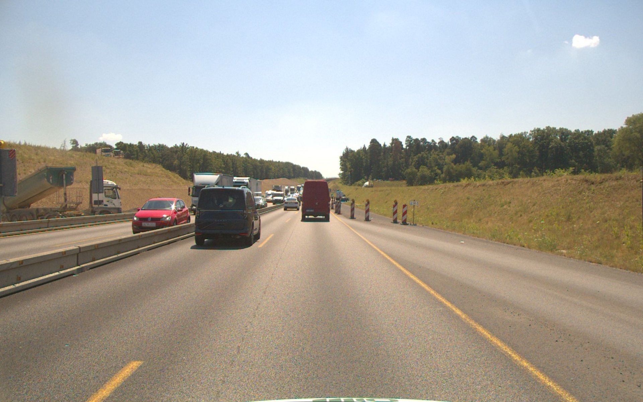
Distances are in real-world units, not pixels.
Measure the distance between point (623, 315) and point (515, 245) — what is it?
461 inches

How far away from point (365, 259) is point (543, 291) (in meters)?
5.20

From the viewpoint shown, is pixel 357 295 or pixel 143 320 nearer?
pixel 143 320

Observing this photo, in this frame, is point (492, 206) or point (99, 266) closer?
point (99, 266)

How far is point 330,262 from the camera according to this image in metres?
13.1

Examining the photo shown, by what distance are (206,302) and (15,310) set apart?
251cm

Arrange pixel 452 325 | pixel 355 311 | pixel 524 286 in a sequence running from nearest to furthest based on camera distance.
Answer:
1. pixel 452 325
2. pixel 355 311
3. pixel 524 286

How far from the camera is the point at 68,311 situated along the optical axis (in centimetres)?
725

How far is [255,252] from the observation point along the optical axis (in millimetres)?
15135

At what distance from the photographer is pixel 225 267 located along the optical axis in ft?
39.2

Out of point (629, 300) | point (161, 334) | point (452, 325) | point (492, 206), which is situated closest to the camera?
point (161, 334)

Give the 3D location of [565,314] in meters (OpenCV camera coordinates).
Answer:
(3.26, 1.51, 7.39)

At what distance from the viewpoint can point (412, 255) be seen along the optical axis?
14698 mm

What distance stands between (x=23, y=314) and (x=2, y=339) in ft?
4.46

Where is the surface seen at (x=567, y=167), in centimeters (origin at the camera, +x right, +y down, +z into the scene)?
(1436, -171, 3226)

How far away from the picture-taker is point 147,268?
37.4 feet

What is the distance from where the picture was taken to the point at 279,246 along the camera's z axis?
56.0ft

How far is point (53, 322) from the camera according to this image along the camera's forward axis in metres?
6.64

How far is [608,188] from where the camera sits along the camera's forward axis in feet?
80.4

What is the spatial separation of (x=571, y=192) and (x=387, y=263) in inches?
707

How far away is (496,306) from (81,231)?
21.1 m

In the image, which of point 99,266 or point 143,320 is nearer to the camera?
point 143,320

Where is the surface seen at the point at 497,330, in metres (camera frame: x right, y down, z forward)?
(2.01, 1.49, 6.37)
